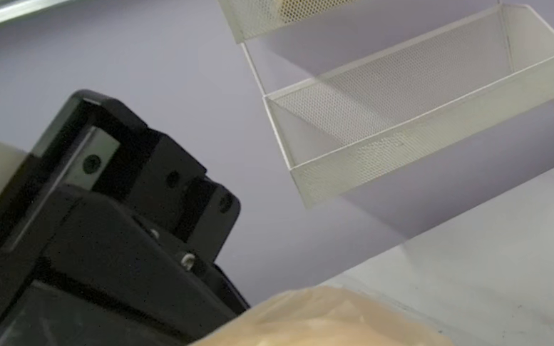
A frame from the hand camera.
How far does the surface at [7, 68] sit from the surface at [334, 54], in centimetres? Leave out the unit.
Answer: 33
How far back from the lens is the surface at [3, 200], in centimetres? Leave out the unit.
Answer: 16
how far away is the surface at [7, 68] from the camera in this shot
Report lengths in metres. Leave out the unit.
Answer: 0.59
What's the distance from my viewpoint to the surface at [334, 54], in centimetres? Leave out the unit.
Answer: 59
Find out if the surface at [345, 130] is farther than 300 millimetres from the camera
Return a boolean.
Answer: true
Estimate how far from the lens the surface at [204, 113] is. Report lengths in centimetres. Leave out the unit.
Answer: 61
